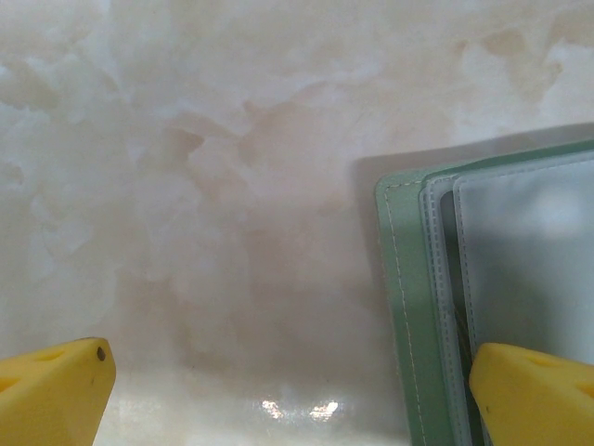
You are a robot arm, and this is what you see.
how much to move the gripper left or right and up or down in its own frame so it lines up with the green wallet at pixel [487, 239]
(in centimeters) Shift 5.0 centimeters right and 2.7 centimeters up.
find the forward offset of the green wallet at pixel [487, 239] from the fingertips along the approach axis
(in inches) Approximately 0.6 inches.
